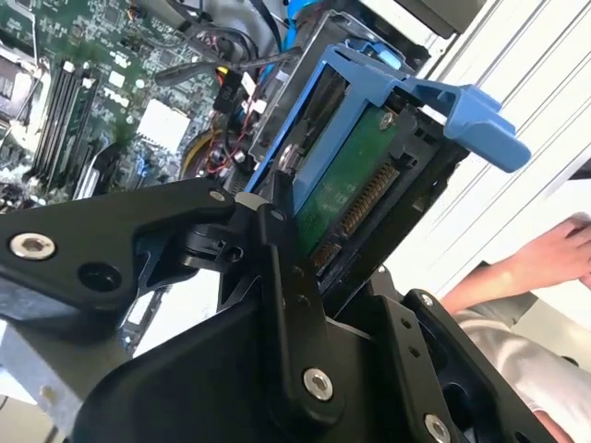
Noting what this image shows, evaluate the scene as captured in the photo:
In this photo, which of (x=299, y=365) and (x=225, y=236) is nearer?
(x=299, y=365)

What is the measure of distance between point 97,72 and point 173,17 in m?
0.097

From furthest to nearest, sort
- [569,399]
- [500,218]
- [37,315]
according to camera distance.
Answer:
[569,399], [500,218], [37,315]

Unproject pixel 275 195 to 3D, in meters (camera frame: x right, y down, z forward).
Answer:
(-0.007, -0.009, 0.139)

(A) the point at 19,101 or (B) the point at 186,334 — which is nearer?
(B) the point at 186,334

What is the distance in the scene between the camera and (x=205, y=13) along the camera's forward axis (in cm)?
34.2

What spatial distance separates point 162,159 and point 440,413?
0.401 meters

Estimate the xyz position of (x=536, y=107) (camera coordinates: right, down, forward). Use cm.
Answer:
(26.5, -12.3, 39.4)

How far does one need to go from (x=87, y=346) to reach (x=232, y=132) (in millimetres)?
307

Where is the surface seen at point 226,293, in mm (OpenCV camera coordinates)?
(-20, 22, 110)

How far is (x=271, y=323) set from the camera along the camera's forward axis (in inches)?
3.06

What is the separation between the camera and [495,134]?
8.6cm

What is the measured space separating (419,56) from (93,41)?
12.35 inches

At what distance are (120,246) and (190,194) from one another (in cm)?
3.2

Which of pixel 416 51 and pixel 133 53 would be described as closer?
pixel 416 51

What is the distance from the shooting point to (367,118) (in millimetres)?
123

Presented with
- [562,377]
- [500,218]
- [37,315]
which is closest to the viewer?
[37,315]

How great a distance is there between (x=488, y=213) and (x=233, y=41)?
0.366 metres

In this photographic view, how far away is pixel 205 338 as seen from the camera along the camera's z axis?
73 millimetres

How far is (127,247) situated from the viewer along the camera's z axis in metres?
0.077

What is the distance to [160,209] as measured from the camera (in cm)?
9.3

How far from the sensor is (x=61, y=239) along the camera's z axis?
0.231 feet

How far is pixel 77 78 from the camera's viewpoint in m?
0.358
